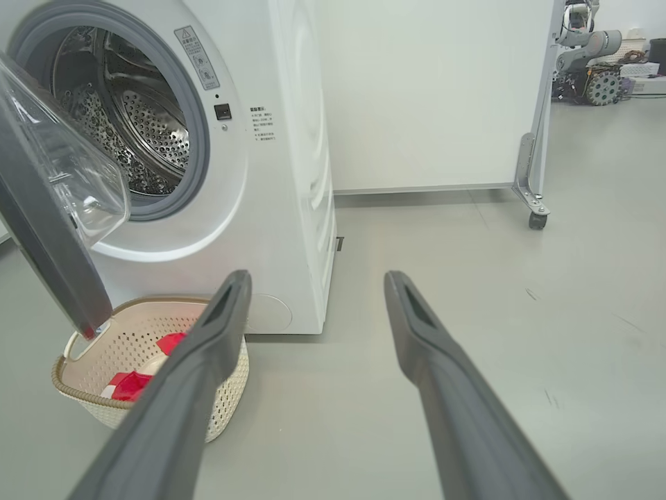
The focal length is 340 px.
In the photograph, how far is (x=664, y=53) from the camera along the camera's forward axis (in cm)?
249.6

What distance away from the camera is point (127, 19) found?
1.381 feet

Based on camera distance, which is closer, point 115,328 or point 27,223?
point 27,223

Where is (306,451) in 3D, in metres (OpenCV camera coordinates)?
(-0.042, 0.320, 0.512)

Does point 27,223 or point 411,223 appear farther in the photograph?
point 411,223

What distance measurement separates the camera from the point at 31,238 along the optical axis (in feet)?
0.809

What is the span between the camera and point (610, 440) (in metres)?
0.494

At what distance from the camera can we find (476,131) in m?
1.096

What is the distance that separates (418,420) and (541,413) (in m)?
0.194

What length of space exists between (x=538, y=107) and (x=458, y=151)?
24.1 centimetres

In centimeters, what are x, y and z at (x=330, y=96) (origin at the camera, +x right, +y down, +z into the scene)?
(-1.2, -46.8, 107.9)

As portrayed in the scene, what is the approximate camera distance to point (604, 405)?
21.33 inches

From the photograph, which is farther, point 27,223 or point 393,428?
point 393,428

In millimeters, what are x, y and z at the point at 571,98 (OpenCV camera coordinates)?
(1593, -1011, 2440)

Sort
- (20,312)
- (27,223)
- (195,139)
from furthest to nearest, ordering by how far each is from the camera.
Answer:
(20,312) > (195,139) > (27,223)

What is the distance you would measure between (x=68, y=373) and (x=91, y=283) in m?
0.348

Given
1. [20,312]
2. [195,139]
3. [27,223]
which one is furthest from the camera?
[20,312]

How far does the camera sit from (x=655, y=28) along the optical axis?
2.550 metres

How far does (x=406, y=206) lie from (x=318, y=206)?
616 millimetres

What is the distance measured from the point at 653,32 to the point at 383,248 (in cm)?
305.5

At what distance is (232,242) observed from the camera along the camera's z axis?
581 millimetres

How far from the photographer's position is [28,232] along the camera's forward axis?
243mm

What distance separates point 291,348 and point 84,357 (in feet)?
1.271
